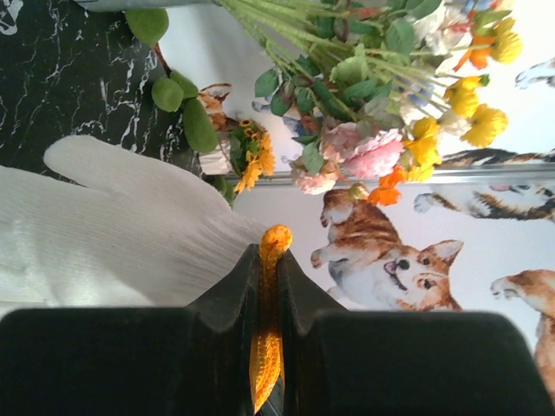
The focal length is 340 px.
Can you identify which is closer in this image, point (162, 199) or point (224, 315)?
point (224, 315)

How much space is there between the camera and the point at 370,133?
39.2 cm

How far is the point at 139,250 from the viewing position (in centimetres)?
15.7

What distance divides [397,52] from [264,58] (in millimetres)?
282

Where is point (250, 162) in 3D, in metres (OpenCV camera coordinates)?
(-0.044, -0.103, 0.723)

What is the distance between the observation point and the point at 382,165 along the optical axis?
39.9 centimetres

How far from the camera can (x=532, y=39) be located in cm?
54.8

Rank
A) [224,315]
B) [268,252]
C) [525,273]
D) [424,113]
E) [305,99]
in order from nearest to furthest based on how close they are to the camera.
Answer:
[224,315]
[268,252]
[305,99]
[424,113]
[525,273]

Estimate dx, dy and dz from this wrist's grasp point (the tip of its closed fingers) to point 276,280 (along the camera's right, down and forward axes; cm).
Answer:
(0.3, 0.6, -2.8)

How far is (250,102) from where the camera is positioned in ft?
2.355

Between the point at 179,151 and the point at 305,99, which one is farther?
the point at 179,151

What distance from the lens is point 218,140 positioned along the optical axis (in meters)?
0.730

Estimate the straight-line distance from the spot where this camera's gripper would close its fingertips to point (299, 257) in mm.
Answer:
700

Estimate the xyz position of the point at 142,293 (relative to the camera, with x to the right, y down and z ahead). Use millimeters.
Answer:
(-59, 38, 156)

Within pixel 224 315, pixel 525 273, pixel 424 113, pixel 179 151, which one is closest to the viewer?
pixel 224 315

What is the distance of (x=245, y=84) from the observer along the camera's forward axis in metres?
0.678

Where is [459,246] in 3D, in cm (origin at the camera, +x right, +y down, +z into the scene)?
(43.4, 8.2, 77.8)

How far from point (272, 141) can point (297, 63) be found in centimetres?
39.1

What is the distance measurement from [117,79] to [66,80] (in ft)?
0.329

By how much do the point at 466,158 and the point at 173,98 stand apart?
0.678 m

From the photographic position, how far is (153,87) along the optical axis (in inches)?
21.84

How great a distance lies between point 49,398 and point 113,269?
0.458ft

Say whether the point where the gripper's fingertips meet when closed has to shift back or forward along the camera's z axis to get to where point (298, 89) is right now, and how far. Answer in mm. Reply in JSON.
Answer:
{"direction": "forward", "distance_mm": 287}

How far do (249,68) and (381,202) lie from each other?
350mm

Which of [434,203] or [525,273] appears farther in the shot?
[434,203]

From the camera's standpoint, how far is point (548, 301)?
0.693 metres

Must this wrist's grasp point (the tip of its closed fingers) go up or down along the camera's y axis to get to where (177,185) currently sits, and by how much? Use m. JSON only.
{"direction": "up", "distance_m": 0.032}
